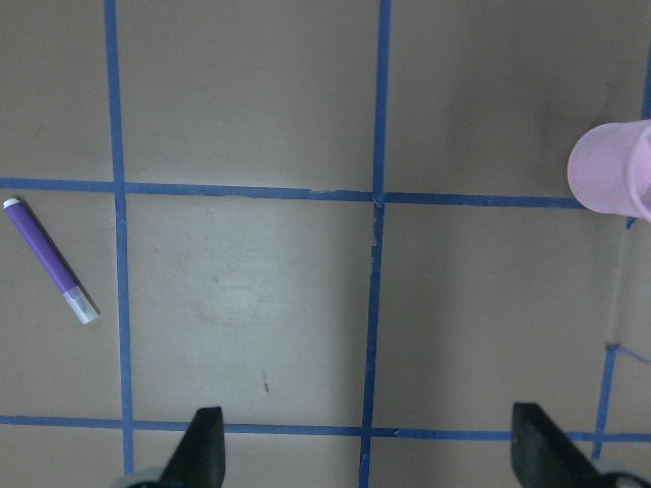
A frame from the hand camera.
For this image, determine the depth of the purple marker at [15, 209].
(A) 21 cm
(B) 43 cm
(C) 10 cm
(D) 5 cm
B

